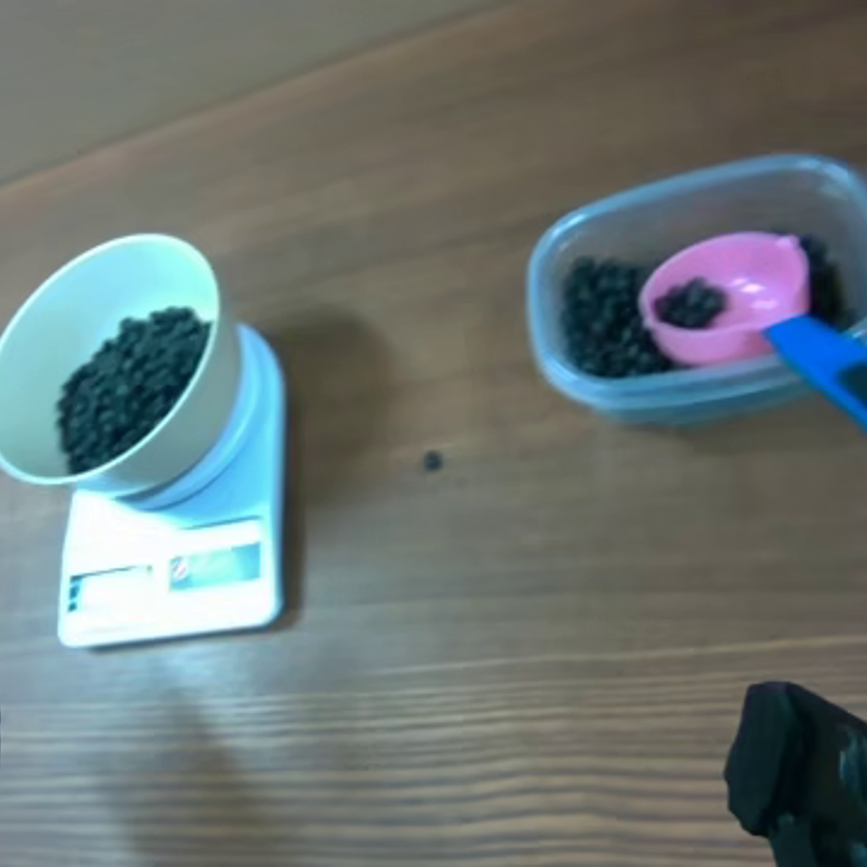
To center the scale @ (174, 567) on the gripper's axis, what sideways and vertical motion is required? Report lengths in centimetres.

12.5 left; 19.9 down

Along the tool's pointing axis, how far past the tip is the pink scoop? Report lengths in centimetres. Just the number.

32.2

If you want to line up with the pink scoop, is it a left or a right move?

right

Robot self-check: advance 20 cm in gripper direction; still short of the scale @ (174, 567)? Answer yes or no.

Yes

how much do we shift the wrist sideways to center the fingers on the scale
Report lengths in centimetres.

12.5 left

